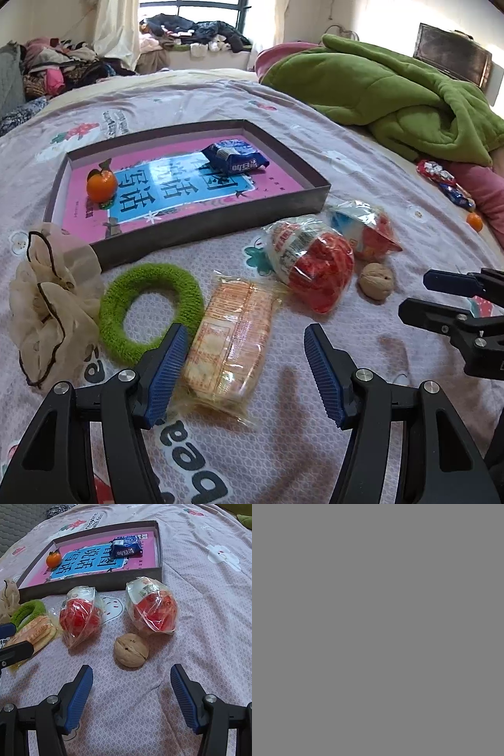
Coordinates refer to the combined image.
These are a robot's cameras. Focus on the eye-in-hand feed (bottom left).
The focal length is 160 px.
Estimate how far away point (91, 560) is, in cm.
30.1
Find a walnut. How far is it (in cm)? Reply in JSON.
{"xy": [131, 650], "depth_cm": 14.5}
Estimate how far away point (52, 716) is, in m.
0.062
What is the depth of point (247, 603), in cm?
16.9
